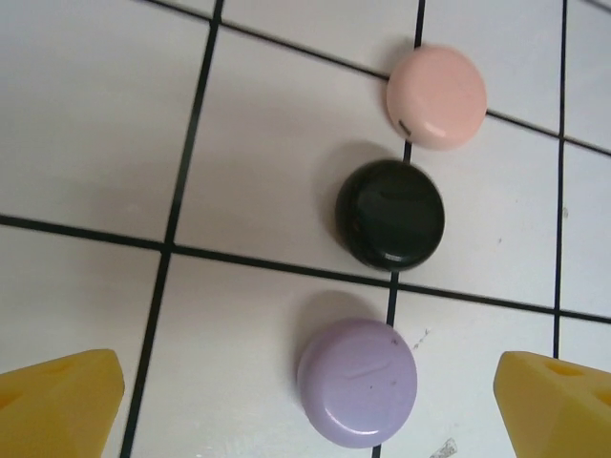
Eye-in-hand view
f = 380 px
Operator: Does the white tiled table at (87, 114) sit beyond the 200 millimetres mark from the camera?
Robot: No.
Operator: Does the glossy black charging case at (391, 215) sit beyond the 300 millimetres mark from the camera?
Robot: No.
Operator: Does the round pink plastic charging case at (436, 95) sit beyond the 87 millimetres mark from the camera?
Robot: Yes.
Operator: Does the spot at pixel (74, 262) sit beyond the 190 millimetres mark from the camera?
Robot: No.
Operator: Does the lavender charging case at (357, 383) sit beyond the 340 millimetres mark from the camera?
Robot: No.
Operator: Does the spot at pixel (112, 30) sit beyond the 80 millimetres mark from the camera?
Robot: Yes.
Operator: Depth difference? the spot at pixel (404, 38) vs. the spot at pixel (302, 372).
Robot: About 47 millimetres.
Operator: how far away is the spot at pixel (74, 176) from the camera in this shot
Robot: About 139 millimetres.
